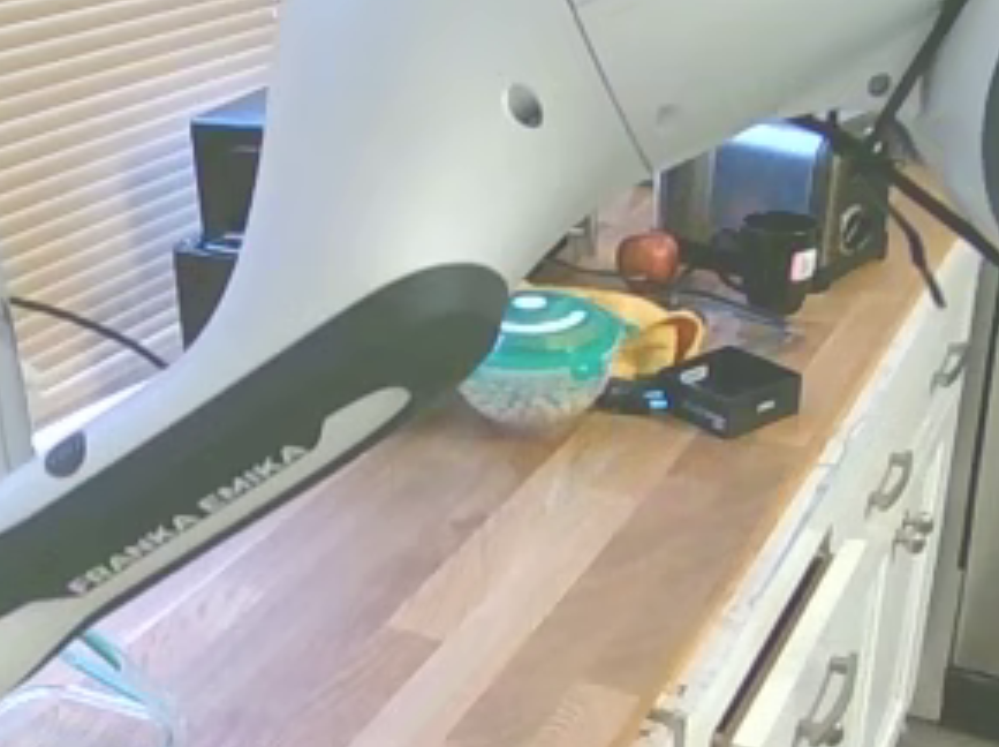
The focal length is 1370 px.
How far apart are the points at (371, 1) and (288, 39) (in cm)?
2.6
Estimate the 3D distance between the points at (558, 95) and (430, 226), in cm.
4.4
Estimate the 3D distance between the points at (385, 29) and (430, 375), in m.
0.089
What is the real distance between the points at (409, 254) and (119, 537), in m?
0.112
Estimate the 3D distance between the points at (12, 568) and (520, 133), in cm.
18.1
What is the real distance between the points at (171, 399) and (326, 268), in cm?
5.7
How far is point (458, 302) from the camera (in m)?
0.354
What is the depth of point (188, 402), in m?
0.364
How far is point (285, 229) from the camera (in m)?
0.351
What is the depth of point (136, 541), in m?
0.378
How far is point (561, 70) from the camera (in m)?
0.331
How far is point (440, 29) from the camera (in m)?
0.331
